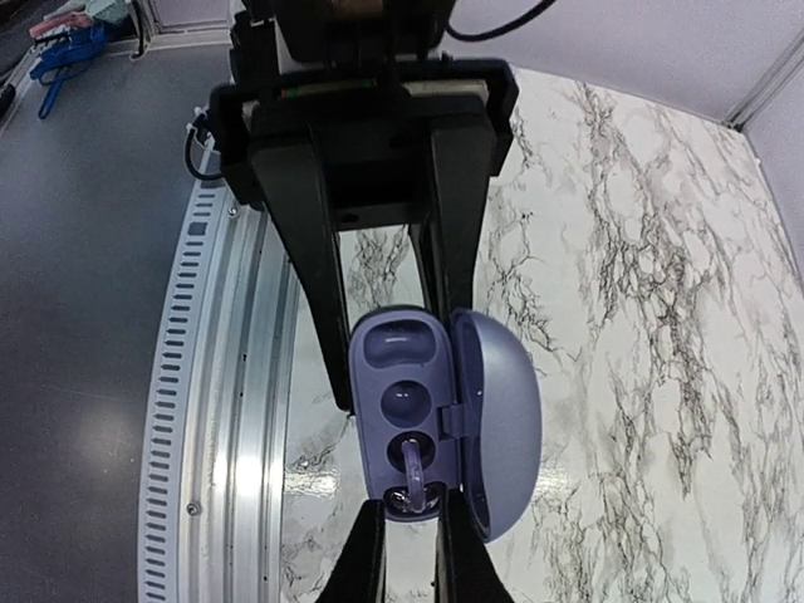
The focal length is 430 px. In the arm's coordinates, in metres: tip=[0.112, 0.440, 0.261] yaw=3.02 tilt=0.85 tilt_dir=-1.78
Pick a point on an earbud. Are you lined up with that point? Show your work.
Earbud: pixel (412, 466)
Where the gripper would land if it went straight down: (389, 510)
Error right in the image ≈ 0.005 m
Error up in the image ≈ 0.013 m
Image right, in the arm's axes = (cos(yaw), sin(yaw)) = (cos(3.02), sin(3.02)) = (-0.993, 0.121)
Image up, in the arm's axes = (-sin(yaw), cos(yaw)) = (-0.121, -0.993)
Move = error right × image right + error up × image up = 0.005 × (-0.993, 0.121) + 0.013 × (-0.121, -0.993) = (-0.007, -0.012) m
New position = tip + move = (0.112, 0.440) + (-0.007, -0.012) = (0.105, 0.428) m
Distance to move = √((-0.007)² + (-0.012)²) = 0.014 m
Lined up (within 0.02 m)? 0.014 < 0.02, so yes
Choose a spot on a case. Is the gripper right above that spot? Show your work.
Case: pixel (402, 364)
Where the gripper would land if it went straight down: (389, 510)
Error right in the image ≈ 0.002 m
Error up in the image ≈ 0.039 m
Image right, in the arm's axes = (cos(yaw), sin(yaw)) = (cos(3.02), sin(3.02)) = (-0.993, 0.121)
Image up, in the arm's axes = (-sin(yaw), cos(yaw)) = (-0.121, -0.993)
Move = error right × image right + error up × image up = 0.002 × (-0.993, 0.121) + 0.039 × (-0.121, -0.993) = (-0.007, -0.038) m
New position = tip + move = (0.112, 0.440) + (-0.007, -0.038) = (0.105, 0.402) m
Distance to move = √((-0.007)² + (-0.038)²) = 0.039 m
Lined up (within 0.02 m)? 0.039 ≥ 0.02, so no
